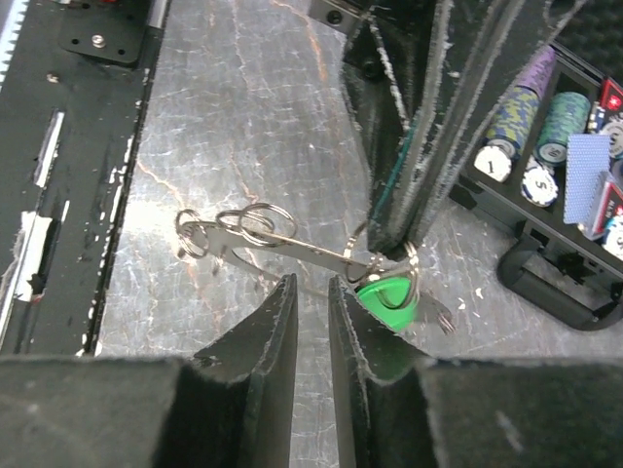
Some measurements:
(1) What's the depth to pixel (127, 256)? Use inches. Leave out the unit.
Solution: 14.2
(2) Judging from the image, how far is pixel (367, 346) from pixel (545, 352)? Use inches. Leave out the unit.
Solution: 16.9
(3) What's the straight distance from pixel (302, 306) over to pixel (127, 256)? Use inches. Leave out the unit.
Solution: 6.2
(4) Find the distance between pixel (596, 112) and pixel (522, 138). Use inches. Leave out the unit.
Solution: 4.1
